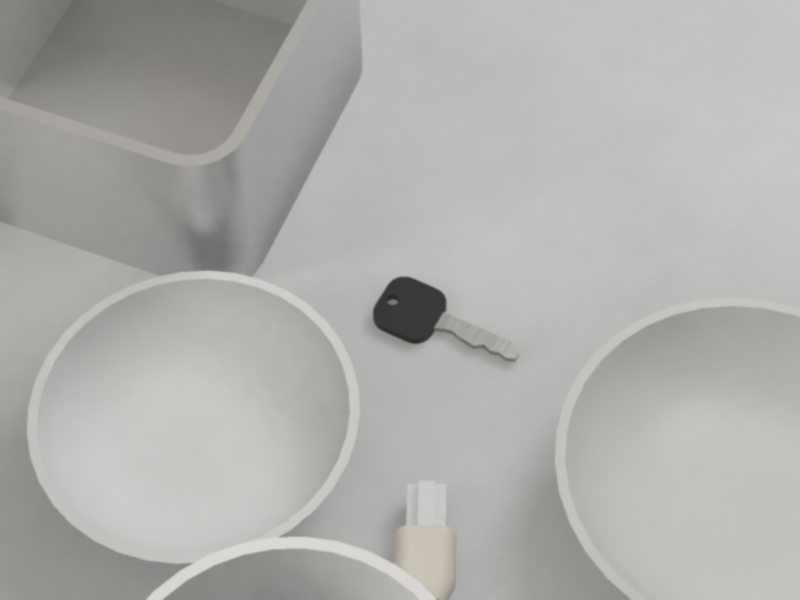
[request] When you look at this photo, can you tell me which of the two, the plug at <427, 540> or the spot at pixel <71, 80>, is positioned farther away from the camera that took it?
[reply] the spot at pixel <71, 80>
[request] What's the distance to the bowl at <193, 416> from the camera position?
[reply] 543 mm
[request] What distance separates the spot at pixel <727, 380> from the camera?
[reply] 545 mm
[request] So is the key at <431, 317> further from the camera than 1000 mm, would you say? Write 1 for yes and 0 for no.
[reply] 0
[request] Distance from camera to the spot at pixel <339, 236>: does it exceed 900 mm? Write 1 for yes and 0 for no.
[reply] 0
[request] At what distance from the camera does the spot at pixel <81, 435> appear?
[reply] 535 mm
